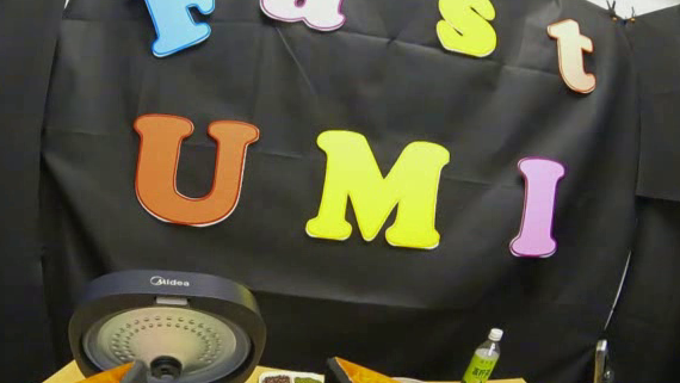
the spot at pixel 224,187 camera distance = 879 mm
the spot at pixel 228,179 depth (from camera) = 880 mm
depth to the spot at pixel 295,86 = 889 mm
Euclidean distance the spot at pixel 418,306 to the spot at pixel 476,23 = 886 mm
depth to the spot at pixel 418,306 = 930 mm
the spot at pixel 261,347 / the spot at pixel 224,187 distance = 564 mm
